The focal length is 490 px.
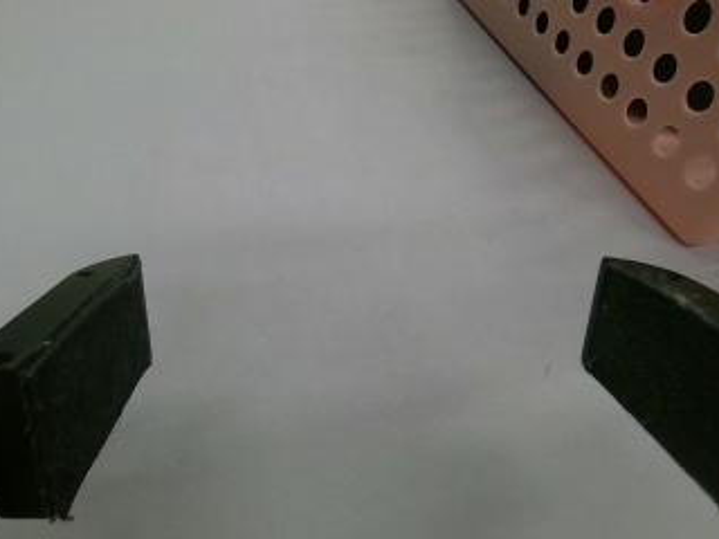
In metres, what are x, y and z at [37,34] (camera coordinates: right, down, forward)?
(-0.161, -0.118, 0.229)

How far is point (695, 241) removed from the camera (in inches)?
7.12

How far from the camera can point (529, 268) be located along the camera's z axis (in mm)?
171

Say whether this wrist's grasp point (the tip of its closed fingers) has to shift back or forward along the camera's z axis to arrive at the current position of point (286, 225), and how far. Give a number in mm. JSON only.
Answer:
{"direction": "forward", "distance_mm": 57}

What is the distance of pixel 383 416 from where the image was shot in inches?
5.25

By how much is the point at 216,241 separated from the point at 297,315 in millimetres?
40

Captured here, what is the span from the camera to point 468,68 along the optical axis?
0.811ft

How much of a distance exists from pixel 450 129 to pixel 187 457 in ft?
0.55

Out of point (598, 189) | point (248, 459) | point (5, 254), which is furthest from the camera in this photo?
point (598, 189)

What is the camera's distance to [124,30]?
0.24 meters

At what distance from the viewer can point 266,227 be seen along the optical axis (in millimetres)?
169

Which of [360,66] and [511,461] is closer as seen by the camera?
[511,461]

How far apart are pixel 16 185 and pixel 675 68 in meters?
0.24

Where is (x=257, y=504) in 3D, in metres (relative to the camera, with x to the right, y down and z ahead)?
(-0.025, 0.057, 0.116)

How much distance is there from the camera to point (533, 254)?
0.575 feet

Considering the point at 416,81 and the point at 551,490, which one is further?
the point at 416,81

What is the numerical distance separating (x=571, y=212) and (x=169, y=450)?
6.33 inches

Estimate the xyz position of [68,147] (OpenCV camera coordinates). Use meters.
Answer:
(-0.116, -0.049, 0.184)

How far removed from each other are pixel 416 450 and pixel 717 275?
0.13 metres

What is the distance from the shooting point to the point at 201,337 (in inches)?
5.55

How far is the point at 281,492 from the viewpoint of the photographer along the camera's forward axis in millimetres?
118

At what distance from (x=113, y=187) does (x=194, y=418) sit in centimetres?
9.7

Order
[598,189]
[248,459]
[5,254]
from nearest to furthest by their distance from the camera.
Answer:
[248,459] < [5,254] < [598,189]

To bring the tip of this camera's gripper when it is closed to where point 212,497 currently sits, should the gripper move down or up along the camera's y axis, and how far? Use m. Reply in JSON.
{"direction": "down", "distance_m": 0.048}

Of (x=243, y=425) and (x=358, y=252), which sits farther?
(x=358, y=252)

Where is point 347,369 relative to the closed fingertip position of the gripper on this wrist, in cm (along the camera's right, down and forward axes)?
(-0.3, 2.1, 2.6)

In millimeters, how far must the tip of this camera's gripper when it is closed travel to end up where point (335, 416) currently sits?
37
